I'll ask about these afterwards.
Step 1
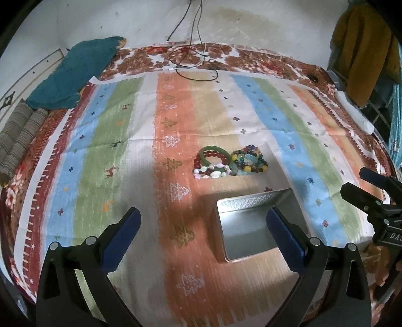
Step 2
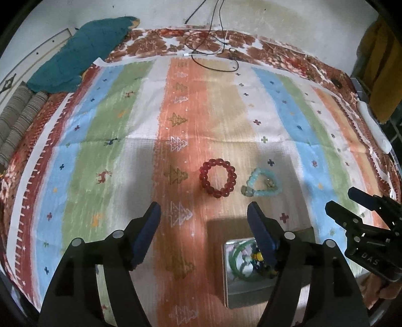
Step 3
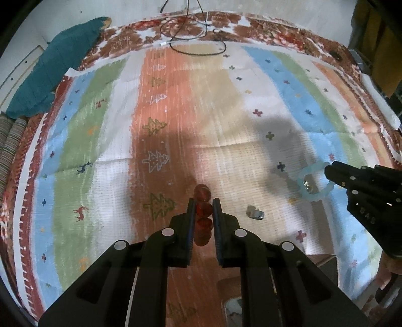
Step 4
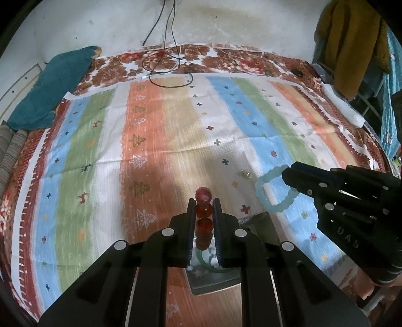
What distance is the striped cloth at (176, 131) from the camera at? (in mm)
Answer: 383 mm, roughly.
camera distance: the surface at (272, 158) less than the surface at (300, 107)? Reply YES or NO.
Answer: YES.
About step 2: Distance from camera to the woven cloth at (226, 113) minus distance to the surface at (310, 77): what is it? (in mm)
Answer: Estimated -251 mm.
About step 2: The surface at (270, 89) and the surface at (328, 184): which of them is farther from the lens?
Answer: I'd go with the surface at (270, 89).
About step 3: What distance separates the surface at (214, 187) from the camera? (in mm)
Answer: Roughly 208 mm.
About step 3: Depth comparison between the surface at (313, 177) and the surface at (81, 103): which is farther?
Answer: I think the surface at (81, 103).
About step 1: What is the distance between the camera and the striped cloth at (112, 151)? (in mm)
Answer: 319 mm, roughly.
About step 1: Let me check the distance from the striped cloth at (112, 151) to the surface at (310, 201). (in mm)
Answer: My estimate is 480 mm.
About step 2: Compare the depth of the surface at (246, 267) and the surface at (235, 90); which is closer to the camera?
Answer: Should be the surface at (246, 267).
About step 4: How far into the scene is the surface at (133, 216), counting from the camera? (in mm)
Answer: I'd estimate 244 mm.
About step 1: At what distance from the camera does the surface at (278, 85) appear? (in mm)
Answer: It's about 636 mm away.
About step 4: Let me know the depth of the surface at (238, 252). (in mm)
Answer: Looks like 64 mm.
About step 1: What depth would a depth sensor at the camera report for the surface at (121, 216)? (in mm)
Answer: Approximately 239 mm.
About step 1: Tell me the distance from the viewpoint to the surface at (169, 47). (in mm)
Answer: Around 703 mm.
